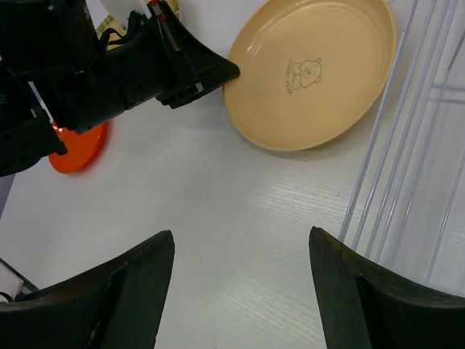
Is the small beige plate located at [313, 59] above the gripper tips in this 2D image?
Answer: Yes.
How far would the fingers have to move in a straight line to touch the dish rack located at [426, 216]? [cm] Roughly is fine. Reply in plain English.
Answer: The distance separating the dish rack located at [426, 216] from the fingertips is 21 cm.
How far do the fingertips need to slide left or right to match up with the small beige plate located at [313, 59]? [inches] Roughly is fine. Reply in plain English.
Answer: I need to move sideways to line up with the small beige plate located at [313, 59], and the move is 3 in right.
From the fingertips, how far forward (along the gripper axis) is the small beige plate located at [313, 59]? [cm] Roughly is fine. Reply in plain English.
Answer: The forward offset of the small beige plate located at [313, 59] from the gripper's fingertips along the gripper's axis is 27 cm.
